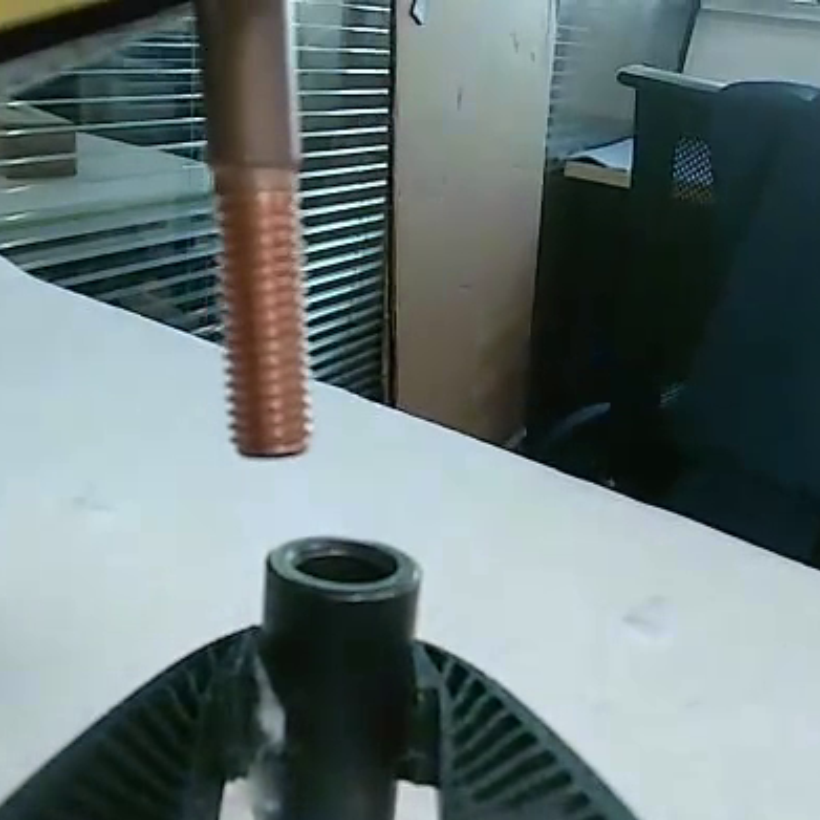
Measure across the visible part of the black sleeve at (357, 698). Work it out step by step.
Actual span ≈ 2.0 cm
Endpoints: (258, 690), (413, 703)
Span in the image = √((413 - 258)² + (703 - 690)²) = 156 px
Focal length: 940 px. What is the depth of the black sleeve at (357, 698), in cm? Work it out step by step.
Distance from the camera = focal length · actual span / span in the image = 940 · 2.0 / 156 = 12.1 cm
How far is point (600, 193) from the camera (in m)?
1.450
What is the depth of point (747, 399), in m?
0.466
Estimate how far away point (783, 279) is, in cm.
44.4
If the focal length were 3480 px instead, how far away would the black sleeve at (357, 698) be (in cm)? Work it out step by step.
Distance from the camera = focal length · actual span / span in the image = 3480 · 2.0 / 156 = 44.6 cm
